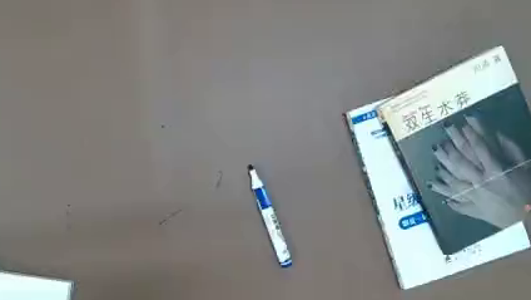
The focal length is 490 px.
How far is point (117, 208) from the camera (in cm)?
61.7
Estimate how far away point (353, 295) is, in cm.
62.6
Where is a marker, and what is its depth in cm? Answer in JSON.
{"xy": [269, 217], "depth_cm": 61.3}
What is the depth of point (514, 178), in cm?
59.1
